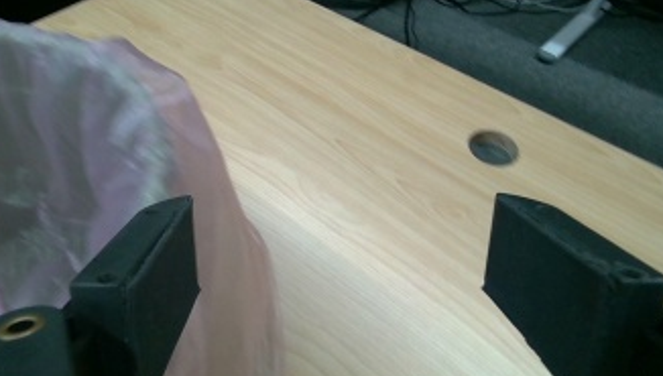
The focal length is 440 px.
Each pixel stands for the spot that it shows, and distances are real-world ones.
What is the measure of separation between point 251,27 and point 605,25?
5.836 ft

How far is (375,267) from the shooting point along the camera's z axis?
1.190 ft

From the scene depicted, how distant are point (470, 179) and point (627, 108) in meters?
1.401

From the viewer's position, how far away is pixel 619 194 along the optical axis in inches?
16.82

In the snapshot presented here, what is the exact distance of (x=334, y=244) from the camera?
14.72 inches

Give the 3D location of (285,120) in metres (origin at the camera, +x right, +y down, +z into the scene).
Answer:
(-0.048, -0.070, 0.462)

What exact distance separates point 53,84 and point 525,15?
6.467 feet

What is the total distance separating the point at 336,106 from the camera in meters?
0.480

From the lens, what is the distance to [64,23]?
0.552m

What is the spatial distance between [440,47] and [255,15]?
1.231m

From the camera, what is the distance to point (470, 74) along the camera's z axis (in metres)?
1.581

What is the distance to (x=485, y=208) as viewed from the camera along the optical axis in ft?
1.336

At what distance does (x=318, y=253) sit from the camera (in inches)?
14.46

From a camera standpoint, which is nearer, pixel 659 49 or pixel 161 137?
pixel 161 137

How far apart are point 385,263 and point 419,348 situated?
2.84 inches

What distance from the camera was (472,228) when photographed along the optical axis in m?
0.393

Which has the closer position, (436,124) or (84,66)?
(84,66)

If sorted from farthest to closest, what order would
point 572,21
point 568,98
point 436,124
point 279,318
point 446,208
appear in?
point 572,21
point 568,98
point 436,124
point 446,208
point 279,318

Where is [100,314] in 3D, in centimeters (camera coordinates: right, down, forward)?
(-3.3, 1.8, 6.1)

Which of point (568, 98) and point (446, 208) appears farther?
point (568, 98)

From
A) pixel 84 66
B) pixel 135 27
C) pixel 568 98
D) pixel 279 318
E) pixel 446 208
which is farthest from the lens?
pixel 568 98

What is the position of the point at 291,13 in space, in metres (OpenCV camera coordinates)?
(-0.053, -0.234, 0.589)

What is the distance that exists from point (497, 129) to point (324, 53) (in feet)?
0.712
